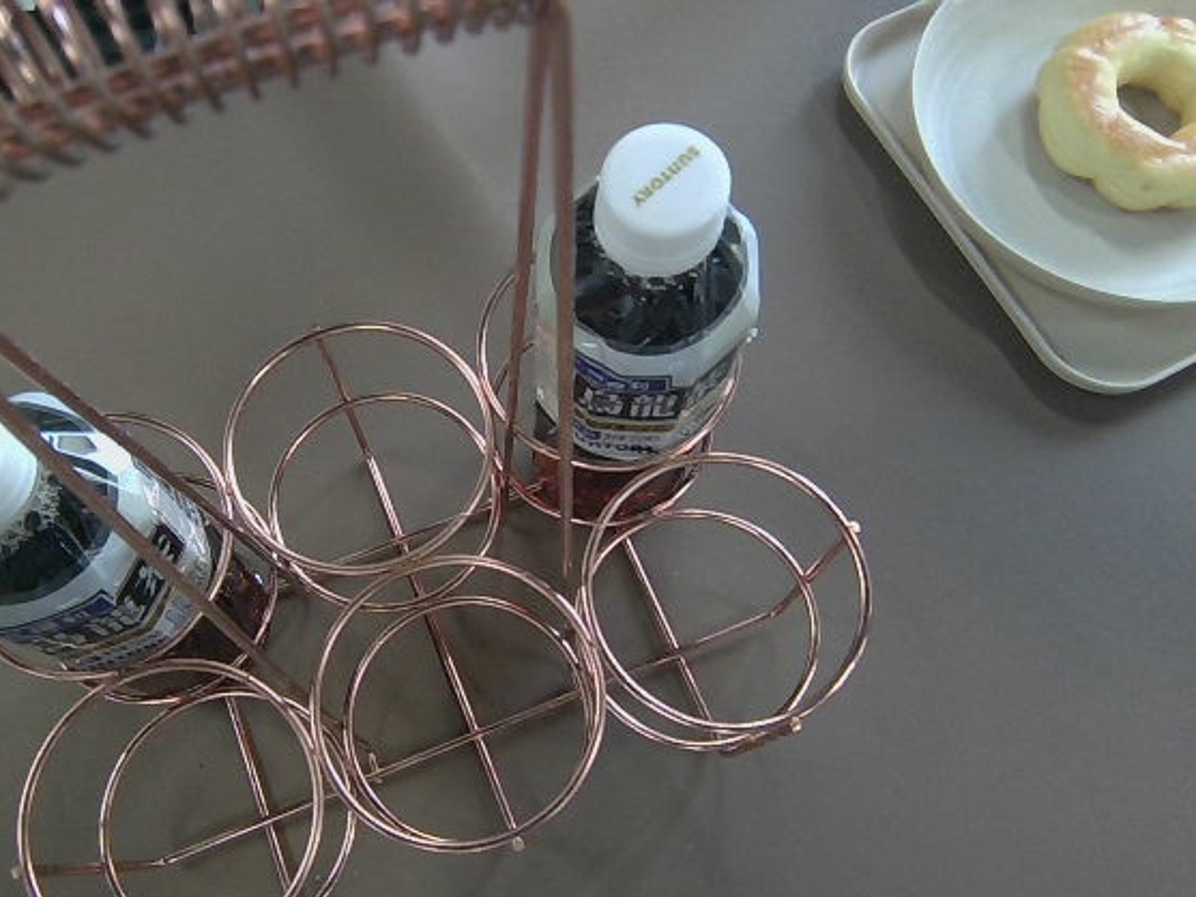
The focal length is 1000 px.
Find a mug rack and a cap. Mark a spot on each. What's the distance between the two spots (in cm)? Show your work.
Mug rack: at (20, 74), depth ≈ 11.2 cm
Cap: at (664, 177), depth ≈ 22.5 cm
Difference in the image plane ≈ 9.4 cm
Depth difference = 22.5 - 11.2 = 11.3 cm
Distance = √(difference in the image plane² + depth difference²) = √(9.4² + 11.3²) = 14.7 cm
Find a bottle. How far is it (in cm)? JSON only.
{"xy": [668, 299], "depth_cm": 25.1}
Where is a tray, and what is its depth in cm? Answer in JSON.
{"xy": [1113, 348], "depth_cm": 44.3}
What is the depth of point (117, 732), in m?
0.403
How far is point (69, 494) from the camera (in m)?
0.237
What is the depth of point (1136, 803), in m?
0.387
